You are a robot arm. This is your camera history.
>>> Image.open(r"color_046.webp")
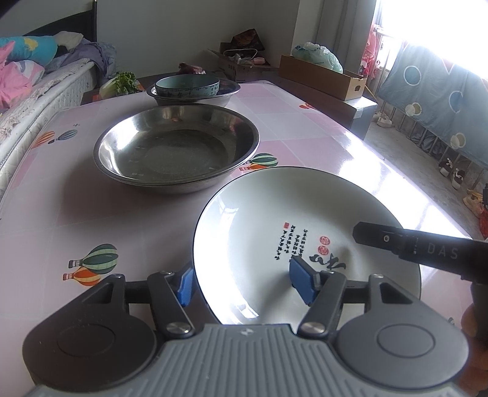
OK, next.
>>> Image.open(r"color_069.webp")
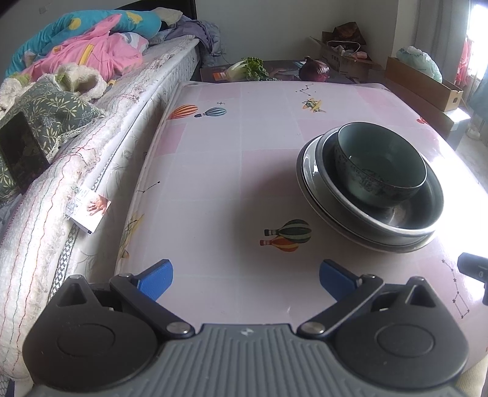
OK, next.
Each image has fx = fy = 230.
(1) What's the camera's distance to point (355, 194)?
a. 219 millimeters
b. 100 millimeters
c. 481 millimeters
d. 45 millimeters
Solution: a
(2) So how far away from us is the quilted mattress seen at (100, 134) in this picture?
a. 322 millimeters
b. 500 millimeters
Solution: a
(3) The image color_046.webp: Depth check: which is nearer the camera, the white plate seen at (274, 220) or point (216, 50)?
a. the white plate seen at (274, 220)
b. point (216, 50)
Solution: a
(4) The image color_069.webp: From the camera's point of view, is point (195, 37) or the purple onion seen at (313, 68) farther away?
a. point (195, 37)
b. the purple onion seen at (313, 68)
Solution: a
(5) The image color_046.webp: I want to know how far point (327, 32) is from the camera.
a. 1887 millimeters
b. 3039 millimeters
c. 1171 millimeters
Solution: c
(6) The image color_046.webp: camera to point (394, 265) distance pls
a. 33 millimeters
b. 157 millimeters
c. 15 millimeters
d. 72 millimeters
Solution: b
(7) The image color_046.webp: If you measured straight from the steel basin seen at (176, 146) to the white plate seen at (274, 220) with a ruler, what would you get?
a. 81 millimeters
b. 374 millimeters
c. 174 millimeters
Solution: c
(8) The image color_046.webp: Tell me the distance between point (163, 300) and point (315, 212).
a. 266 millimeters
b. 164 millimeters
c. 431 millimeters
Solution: b
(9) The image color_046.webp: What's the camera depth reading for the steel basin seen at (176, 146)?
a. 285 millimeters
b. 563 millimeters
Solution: a
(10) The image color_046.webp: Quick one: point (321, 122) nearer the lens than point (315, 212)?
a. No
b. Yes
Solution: a
